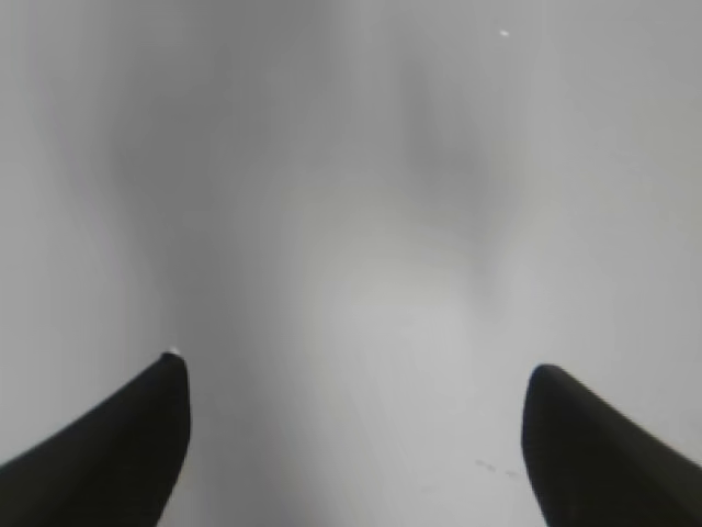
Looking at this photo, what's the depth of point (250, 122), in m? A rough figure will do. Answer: 0.20m
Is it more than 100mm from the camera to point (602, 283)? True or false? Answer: true
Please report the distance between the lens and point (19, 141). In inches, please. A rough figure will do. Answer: 8in
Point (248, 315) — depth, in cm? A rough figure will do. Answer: 22cm
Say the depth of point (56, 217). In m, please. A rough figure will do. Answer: 0.21m
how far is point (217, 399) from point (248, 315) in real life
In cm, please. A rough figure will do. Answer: 4cm
